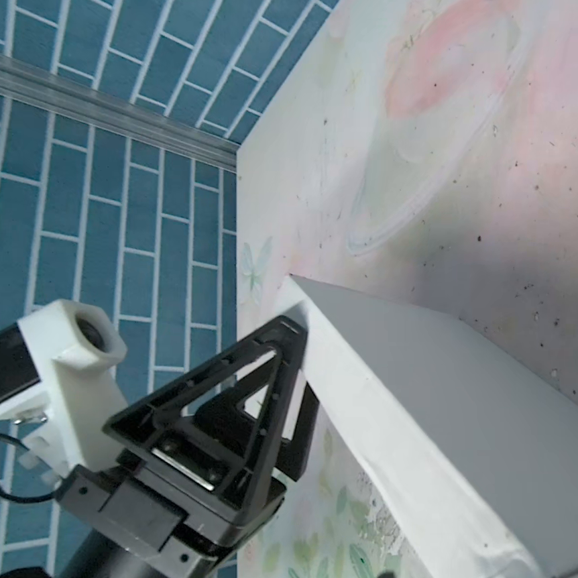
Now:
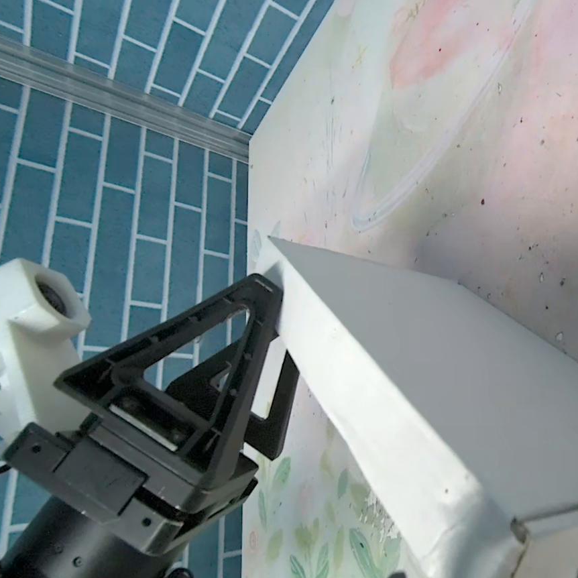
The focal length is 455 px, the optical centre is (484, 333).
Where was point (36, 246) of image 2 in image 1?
[22, 262]
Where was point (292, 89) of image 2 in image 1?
[282, 103]
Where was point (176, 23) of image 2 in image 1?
[164, 37]
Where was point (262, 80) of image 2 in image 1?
[250, 91]
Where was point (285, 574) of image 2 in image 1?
out of view
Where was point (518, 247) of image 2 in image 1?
[514, 285]
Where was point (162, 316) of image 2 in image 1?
[152, 330]
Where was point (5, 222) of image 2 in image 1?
out of view
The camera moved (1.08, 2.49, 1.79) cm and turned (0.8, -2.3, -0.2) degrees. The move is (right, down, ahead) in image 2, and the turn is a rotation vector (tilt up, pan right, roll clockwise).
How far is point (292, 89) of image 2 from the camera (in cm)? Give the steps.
Same point in image 1: (282, 103)
Lens distortion: small, but non-square pixels can throw off triangulation
Depth ≈ 60.4 cm
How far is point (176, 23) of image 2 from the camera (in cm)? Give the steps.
Same point in image 1: (164, 37)
Lens distortion: small, but non-square pixels can throw off triangulation
Depth ≈ 57.2 cm
